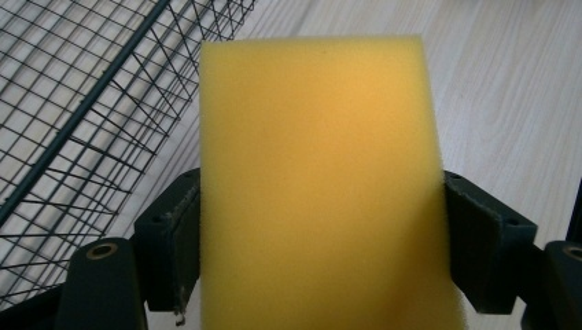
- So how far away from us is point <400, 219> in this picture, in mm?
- 80 mm
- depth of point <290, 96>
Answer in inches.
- 3.3 in
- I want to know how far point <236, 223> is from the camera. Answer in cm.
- 7.8 cm
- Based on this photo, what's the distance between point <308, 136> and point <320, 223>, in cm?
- 2.3 cm
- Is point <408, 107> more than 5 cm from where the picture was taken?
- Yes
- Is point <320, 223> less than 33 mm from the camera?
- No
